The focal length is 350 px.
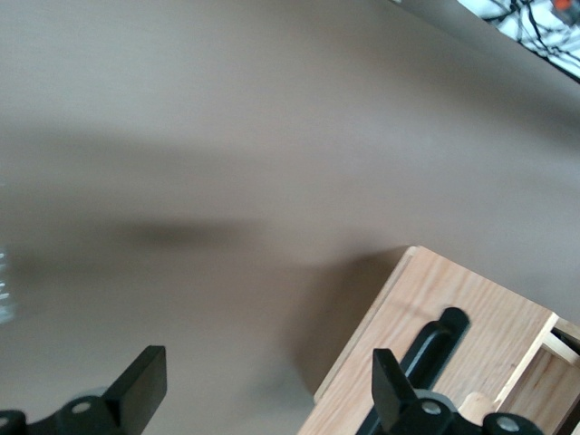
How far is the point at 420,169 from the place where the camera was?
1.919ft

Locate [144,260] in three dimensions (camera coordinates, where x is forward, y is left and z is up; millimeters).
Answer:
(426, 180, -46)

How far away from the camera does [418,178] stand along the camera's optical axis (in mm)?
590

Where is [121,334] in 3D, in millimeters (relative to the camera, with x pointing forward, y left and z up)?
(444, 217, -143)

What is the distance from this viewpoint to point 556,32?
0.608 metres

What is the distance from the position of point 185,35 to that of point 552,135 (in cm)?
74.9

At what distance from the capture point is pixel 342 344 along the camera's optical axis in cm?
63.7

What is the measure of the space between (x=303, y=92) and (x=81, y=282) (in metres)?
0.350

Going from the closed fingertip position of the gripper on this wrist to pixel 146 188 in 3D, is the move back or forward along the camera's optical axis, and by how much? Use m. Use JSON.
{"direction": "forward", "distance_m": 0.236}

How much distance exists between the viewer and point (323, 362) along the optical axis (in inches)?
24.90

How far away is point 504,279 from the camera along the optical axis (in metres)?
0.833

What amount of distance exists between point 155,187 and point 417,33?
0.415 meters

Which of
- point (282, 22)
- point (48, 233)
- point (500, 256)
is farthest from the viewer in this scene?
point (500, 256)

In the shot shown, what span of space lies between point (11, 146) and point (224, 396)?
444 millimetres

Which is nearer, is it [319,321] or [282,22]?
[282,22]

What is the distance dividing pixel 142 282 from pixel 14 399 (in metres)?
0.190

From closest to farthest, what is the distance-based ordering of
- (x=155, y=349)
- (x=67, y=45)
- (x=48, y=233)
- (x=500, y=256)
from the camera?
(x=155, y=349), (x=67, y=45), (x=48, y=233), (x=500, y=256)

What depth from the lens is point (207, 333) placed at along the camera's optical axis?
503 millimetres

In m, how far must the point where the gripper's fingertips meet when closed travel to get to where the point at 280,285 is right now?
0.369

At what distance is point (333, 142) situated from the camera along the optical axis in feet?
1.611

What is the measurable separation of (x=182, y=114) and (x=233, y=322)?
29.7cm

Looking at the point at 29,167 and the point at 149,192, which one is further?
the point at 149,192

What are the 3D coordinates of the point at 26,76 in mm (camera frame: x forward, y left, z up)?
(320, 243, 133)

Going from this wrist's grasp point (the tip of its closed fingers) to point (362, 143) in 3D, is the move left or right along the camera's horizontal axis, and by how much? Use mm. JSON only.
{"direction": "right", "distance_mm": 114}

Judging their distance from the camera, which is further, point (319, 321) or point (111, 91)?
point (319, 321)

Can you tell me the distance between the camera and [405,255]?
2.025ft

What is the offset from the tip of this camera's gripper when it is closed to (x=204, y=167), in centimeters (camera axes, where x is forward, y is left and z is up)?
(25.8, 9.4, 11.9)
